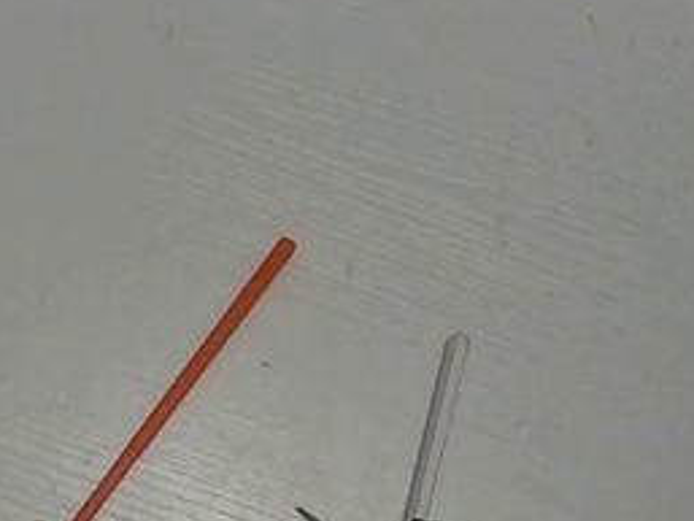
Depth reading at the surface at (438, 433)?
Answer: 0.399 m.
Could you estimate how far the surface at (633, 225) is from the camera?
Answer: 0.457 m.
Which is at a greater distance from the camera, the surface at (93, 487) or the surface at (125, 179)?
Answer: The surface at (125, 179).
Tell me which of the surface at (330, 417) and the surface at (438, 52) is more distant from the lens.
Answer: The surface at (438, 52).
is the camera less than 0.51 m away from the surface at (573, 473)
Answer yes or no.
Answer: Yes.
How far do you reckon the surface at (93, 487) is from the surface at (633, 225)?
Answer: 0.240 m.
